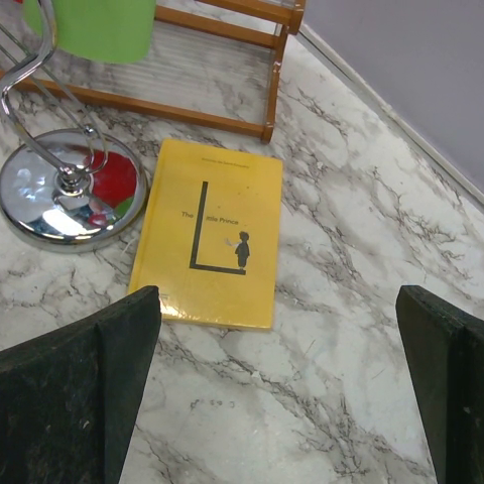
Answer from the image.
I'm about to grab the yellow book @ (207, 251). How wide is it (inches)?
5.8 inches
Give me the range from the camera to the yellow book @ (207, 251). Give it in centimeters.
43.1 centimeters
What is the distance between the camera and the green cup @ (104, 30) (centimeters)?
26.1 centimeters
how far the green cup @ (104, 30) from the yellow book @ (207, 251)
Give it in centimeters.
22.8 centimeters
